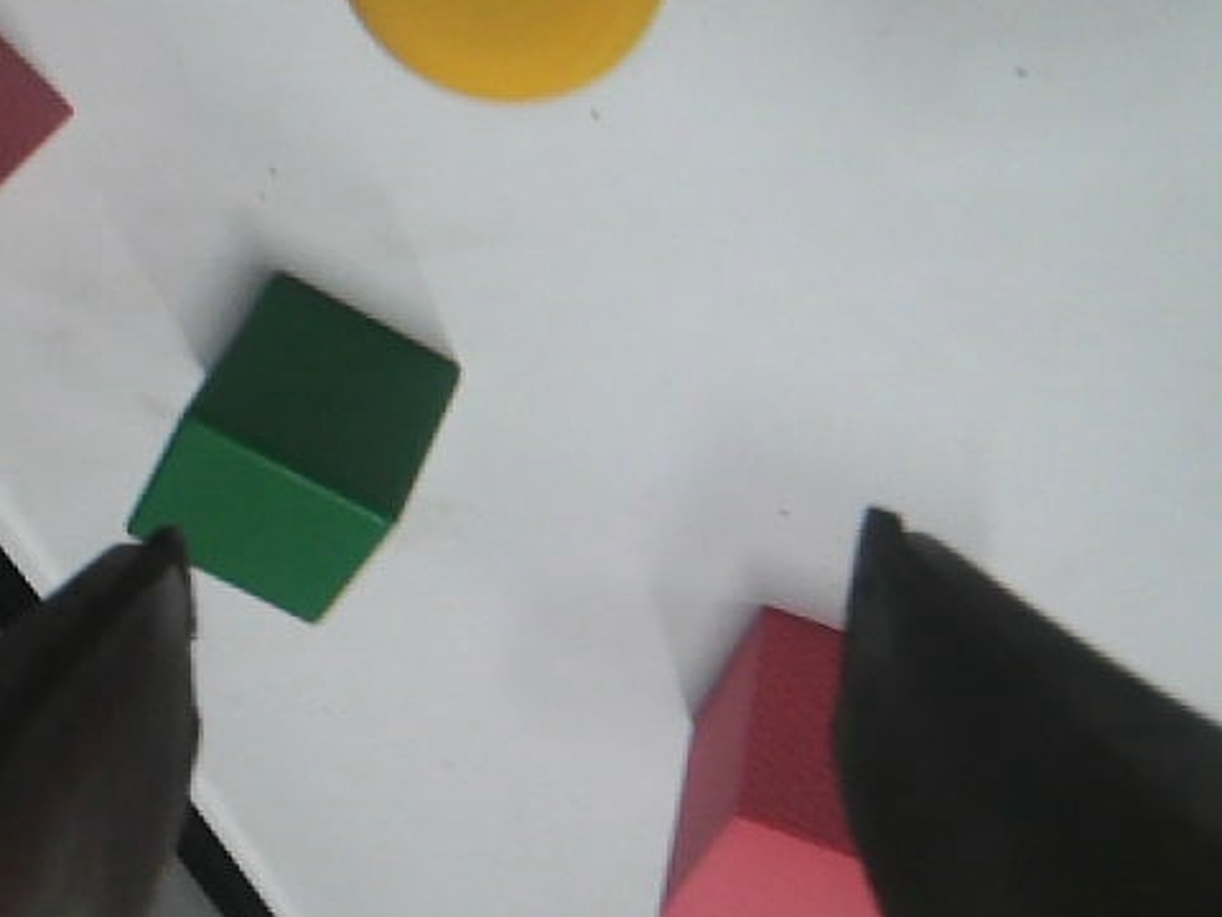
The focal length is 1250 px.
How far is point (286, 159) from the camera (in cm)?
25.2
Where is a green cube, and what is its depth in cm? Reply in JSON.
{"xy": [296, 449], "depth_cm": 24.3}
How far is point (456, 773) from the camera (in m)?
0.397
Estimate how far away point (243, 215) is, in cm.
26.6
